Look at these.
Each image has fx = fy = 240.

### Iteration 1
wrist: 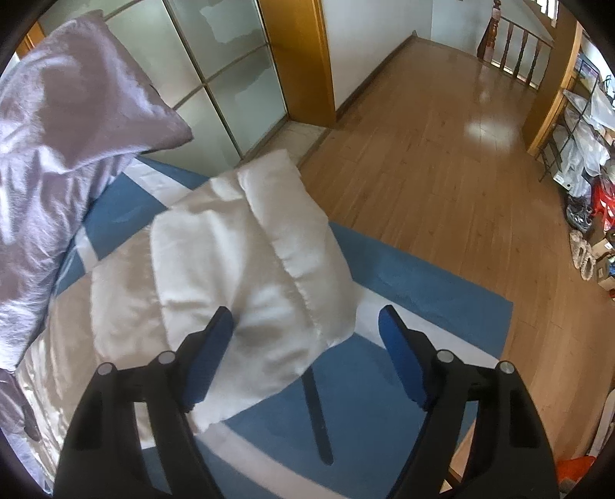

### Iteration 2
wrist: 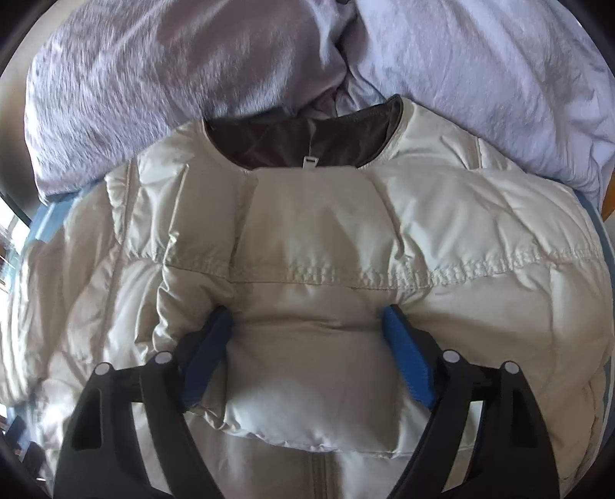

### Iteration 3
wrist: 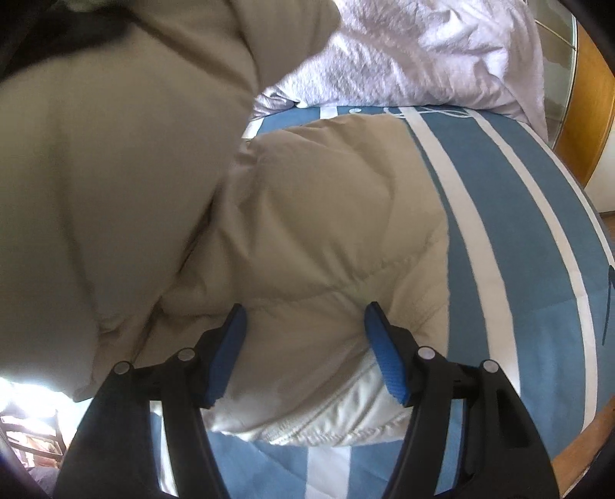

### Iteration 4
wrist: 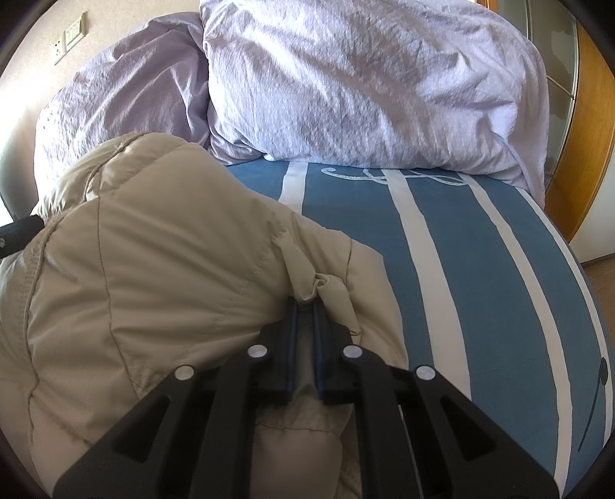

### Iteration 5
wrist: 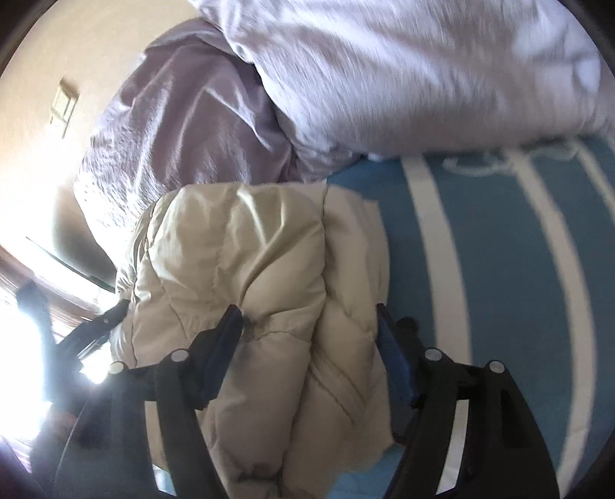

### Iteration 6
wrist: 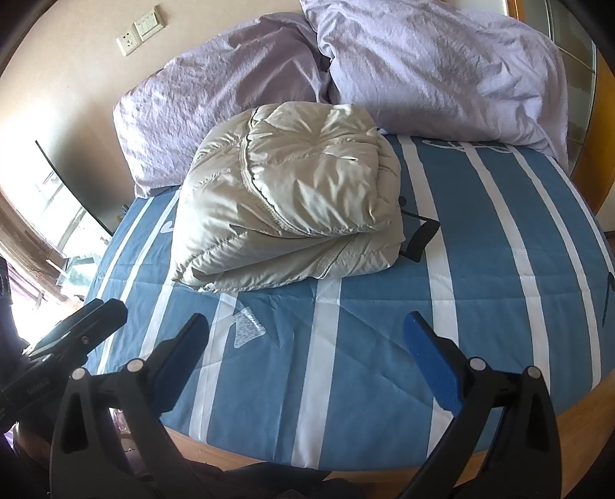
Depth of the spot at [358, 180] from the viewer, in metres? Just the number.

0.194

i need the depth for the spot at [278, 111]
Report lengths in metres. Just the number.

0.286

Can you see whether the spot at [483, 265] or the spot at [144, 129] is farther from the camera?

spot at [144, 129]

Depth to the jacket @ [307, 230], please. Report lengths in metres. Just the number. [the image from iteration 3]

0.120

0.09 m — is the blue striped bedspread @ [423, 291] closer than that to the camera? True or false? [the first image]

false

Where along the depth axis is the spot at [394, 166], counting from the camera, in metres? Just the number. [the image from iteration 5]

0.256

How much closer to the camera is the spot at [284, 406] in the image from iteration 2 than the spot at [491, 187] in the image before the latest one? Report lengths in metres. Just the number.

0.097

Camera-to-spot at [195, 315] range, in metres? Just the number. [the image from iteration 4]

0.087

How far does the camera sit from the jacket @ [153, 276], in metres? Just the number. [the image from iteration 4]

0.080

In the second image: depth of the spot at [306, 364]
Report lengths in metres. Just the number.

0.092

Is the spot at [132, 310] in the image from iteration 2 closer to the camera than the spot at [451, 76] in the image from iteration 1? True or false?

true

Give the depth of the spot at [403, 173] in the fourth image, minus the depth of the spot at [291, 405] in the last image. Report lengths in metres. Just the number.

0.083

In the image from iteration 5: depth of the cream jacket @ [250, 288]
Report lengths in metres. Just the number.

0.121

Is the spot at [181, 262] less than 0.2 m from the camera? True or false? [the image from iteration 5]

true

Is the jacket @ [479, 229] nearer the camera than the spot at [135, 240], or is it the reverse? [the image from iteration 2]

jacket @ [479, 229]

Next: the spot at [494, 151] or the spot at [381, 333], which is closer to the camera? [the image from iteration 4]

spot at [381, 333]

